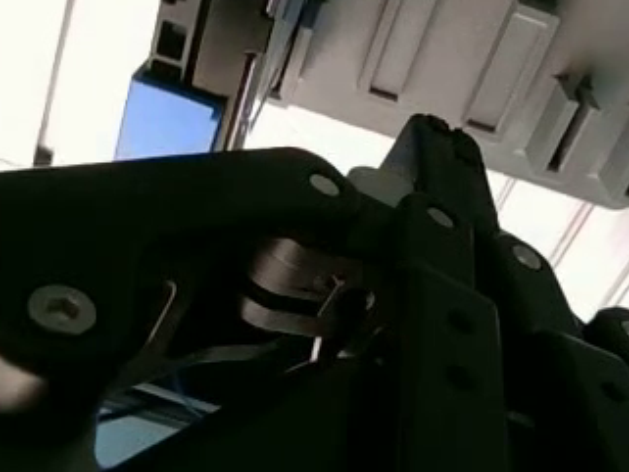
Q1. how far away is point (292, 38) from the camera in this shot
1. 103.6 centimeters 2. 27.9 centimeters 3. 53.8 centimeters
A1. 2

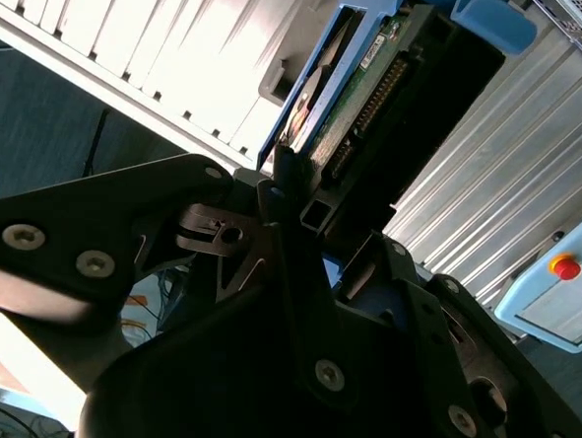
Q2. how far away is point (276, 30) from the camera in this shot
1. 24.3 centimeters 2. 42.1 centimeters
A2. 2

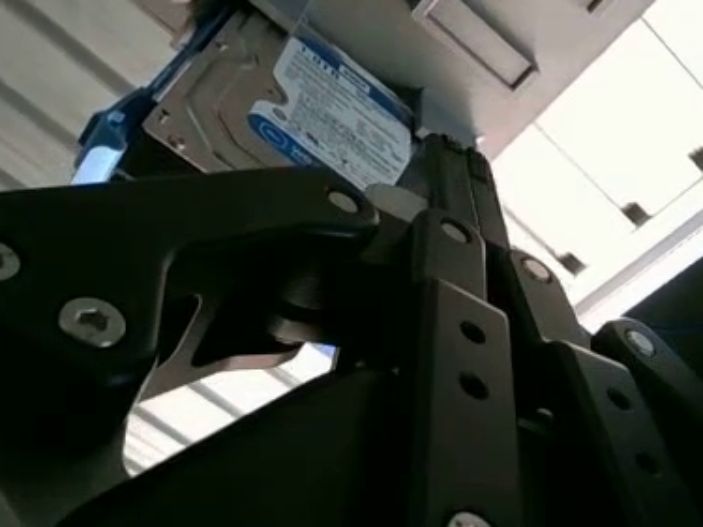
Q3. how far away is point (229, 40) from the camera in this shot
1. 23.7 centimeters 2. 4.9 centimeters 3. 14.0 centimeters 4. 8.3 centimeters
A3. 1

